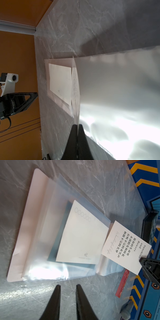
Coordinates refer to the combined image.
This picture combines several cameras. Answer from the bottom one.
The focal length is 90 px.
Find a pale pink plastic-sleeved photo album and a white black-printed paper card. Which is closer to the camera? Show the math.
Pale pink plastic-sleeved photo album: at (26, 232), depth ≈ 12.5 cm
White black-printed paper card: at (125, 248), depth ≈ 25.5 cm
Comparison: 12.5 < 25.5
Answer: pale pink plastic-sleeved photo album
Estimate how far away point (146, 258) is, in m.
0.265
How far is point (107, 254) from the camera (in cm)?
24.1
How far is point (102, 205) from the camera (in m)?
0.227
